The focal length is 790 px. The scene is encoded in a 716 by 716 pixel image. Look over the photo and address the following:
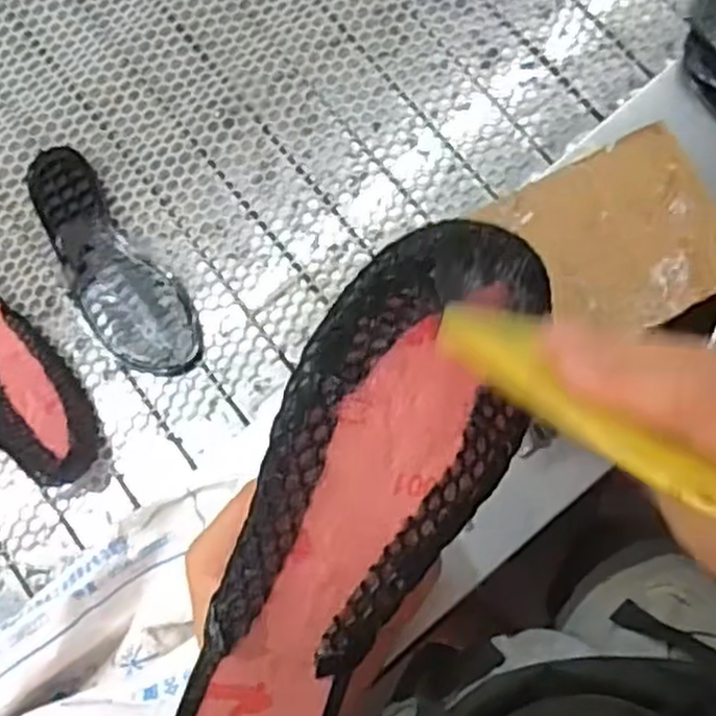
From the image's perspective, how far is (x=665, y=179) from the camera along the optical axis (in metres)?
0.628

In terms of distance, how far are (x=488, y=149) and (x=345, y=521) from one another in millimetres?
569

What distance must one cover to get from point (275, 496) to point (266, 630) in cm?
5.3

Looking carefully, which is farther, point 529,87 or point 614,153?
point 529,87

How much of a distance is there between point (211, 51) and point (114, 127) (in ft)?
0.415

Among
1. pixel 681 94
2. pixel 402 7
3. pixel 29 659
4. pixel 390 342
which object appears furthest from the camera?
pixel 402 7

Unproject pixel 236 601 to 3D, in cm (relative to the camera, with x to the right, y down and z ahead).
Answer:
(-4.3, 8.8, 28.2)

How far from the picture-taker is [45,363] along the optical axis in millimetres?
768

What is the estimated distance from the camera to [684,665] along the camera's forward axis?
1.668ft

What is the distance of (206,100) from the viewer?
0.824m

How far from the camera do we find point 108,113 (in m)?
0.836

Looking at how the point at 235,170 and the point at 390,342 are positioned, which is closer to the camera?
the point at 390,342

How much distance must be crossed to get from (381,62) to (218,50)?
0.169m

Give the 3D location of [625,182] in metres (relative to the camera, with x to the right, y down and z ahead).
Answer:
(0.216, -0.141, 0.632)

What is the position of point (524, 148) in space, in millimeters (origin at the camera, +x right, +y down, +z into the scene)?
(162, -201, 765)

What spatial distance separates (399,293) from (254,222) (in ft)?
1.775

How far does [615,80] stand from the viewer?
767mm

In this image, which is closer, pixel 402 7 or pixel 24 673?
pixel 24 673

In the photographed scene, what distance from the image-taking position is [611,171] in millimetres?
635

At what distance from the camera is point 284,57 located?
823 mm

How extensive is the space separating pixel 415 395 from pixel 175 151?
609 mm

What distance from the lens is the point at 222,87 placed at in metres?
0.825

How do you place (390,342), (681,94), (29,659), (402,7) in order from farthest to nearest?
(402,7) > (681,94) > (29,659) > (390,342)
